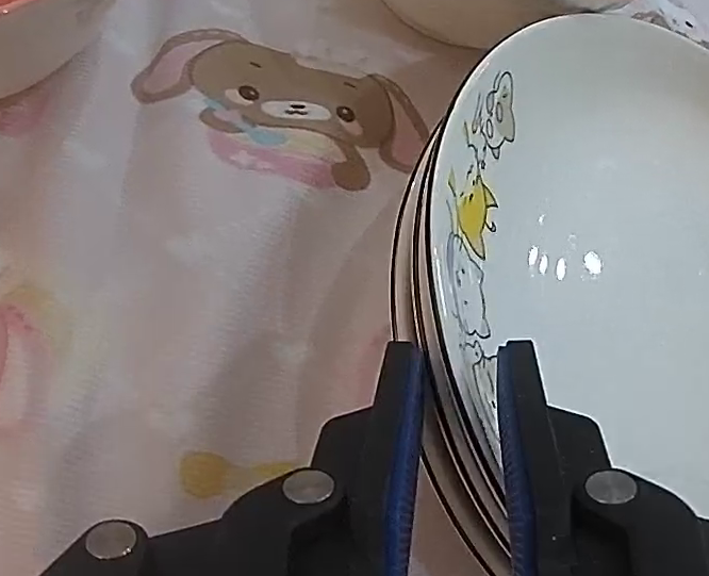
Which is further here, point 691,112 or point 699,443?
point 691,112

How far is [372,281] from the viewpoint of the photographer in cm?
17.5

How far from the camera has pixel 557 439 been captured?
0.286 ft

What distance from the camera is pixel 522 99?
17.0cm

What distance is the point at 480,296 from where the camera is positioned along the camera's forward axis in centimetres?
14.8

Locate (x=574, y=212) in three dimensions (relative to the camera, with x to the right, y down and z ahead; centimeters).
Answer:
(6.5, -2.2, 18.5)

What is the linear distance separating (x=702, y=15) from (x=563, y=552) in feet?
1.146

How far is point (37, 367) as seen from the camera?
0.138 metres

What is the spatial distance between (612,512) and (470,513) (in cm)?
5.0

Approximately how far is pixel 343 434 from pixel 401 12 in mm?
159

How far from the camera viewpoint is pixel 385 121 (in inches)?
7.73

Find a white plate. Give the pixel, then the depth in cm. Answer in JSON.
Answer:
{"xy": [656, 241], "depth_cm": 19.7}

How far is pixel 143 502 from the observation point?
0.134 meters

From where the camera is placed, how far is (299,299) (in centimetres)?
16.6

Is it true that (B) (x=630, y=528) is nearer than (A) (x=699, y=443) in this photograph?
Yes

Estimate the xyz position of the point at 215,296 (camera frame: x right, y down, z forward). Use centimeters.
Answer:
(-3.4, 0.3, 15.8)

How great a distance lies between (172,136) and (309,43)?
58 millimetres
